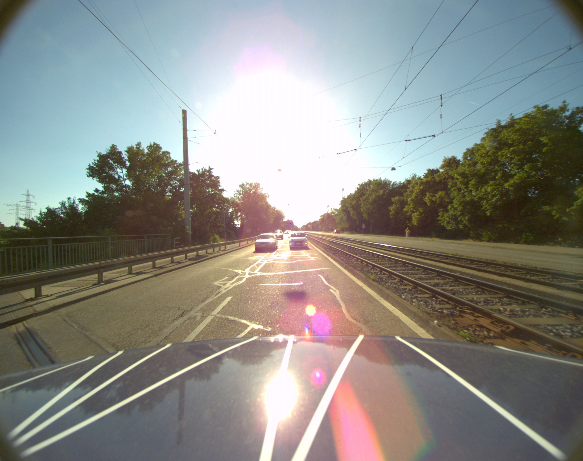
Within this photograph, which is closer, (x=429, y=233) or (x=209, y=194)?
(x=209, y=194)

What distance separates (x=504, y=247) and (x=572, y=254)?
5.40 m

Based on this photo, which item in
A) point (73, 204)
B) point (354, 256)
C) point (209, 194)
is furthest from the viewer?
point (209, 194)

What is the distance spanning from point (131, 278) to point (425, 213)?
38.4m

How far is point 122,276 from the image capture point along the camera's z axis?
7880 millimetres

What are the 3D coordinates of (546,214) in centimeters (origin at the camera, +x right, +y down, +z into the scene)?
(2033, -144, 1639)

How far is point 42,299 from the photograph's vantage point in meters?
5.22

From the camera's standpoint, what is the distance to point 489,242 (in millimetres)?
21263

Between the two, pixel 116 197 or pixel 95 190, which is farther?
pixel 116 197

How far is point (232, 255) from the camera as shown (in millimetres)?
15518

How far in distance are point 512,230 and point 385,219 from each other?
3056 cm

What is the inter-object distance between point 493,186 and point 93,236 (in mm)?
33955

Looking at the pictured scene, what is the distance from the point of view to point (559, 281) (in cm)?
643

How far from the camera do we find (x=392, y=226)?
44220mm

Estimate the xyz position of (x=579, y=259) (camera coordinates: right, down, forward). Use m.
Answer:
(15.95, 1.49, 11.37)

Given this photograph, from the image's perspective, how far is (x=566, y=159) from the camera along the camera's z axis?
16630 mm

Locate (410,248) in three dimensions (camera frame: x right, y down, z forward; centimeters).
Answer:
(1133, 148, 1975)

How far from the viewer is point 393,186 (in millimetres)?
57485

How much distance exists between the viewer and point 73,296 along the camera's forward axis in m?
5.48

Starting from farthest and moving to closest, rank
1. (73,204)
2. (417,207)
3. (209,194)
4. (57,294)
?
(417,207) → (209,194) → (73,204) → (57,294)

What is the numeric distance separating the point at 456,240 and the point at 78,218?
128ft

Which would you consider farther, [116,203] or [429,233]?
[429,233]

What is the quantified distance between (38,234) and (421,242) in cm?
3755
